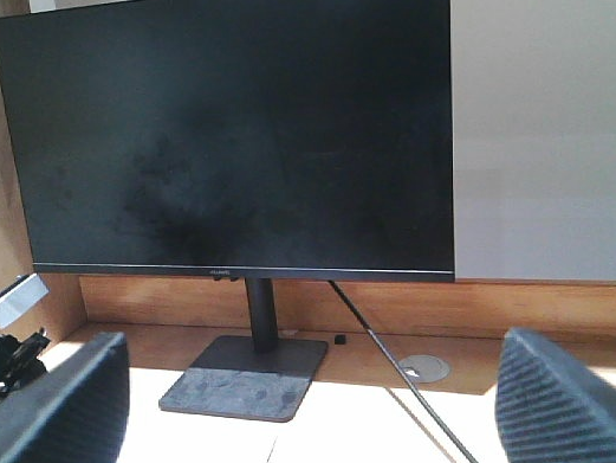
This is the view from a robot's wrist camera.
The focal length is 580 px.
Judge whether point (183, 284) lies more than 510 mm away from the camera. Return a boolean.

true

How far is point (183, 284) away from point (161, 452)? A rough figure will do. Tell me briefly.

They're about 328 mm apart.

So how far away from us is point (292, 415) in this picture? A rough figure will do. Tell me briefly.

That's 675 mm.

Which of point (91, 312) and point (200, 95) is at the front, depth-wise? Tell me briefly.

Point (200, 95), it seems.

